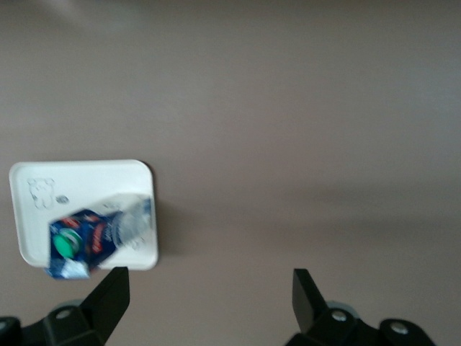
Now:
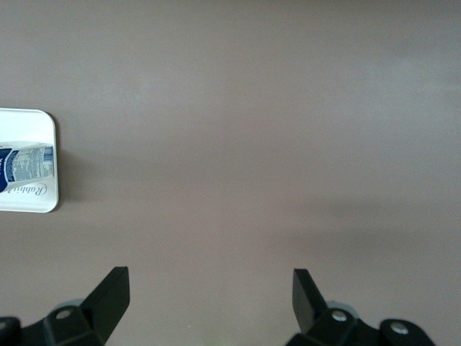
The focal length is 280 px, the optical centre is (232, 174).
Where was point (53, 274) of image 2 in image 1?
[153, 333]
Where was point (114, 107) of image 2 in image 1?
[214, 150]
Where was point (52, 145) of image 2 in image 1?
[150, 196]
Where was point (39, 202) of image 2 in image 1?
[140, 258]
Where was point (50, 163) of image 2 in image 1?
[148, 216]
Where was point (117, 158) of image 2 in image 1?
[219, 207]
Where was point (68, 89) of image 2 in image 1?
[165, 134]
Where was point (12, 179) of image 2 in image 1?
[119, 242]
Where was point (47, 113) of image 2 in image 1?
[144, 162]
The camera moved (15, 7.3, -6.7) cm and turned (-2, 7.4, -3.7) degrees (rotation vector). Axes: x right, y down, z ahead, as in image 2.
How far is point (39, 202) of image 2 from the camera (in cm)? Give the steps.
Match in image 1: (140, 258)
Lens distortion: small
Corrected for the turn = (140, 258) rotated by (2, -7.4, 3.7) degrees = (94, 244)
Parallax in x = 94 - 39 = 55 px
Pixels from centre = 94 - 232 = -138 px
Depth = (focal length × move right - pixels from centre × move ahead) / parallax = (280 × 15 - (-138) × (-6.7)) / 55 = (4200 - 924.6) / 55 = 3275.4 / 55 = 59.6 cm
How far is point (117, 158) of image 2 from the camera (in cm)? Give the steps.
Match in image 1: (219, 207)
Lens distortion: small
Corrected for the turn = (219, 207) rotated by (2, -7.4, 3.7) degrees = (181, 195)
Parallax in x = 181 - 117 = 64 px
Pixels from centre = 181 - 232 = -51 px
Depth = (focal length × move right - pixels from centre × move ahead) / parallax = (280 × 15 - (-51) × (-6.7)) / 64 = (4200 - 341.7) / 64 = 3858.3 / 64 = 60.3 cm
